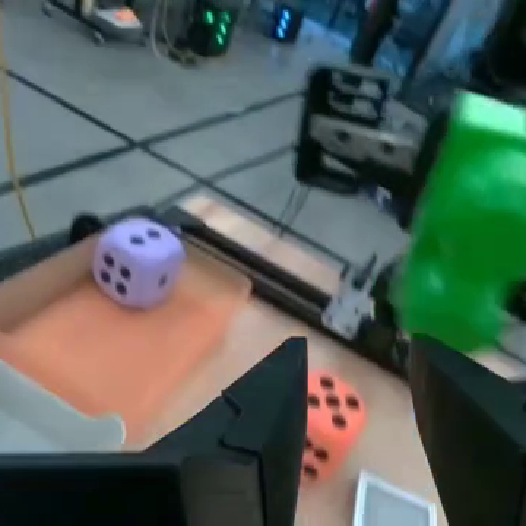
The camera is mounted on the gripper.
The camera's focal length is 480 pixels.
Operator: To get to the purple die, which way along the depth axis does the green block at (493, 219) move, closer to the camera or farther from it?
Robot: farther
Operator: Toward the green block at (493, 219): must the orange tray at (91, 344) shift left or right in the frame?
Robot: right
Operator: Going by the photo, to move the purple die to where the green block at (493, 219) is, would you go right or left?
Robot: right
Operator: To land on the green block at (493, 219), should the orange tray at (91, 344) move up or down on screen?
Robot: up
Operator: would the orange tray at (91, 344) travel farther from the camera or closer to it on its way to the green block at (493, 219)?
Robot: closer
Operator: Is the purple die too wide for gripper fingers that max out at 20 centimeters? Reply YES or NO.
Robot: NO
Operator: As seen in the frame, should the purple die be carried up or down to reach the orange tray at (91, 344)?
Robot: down
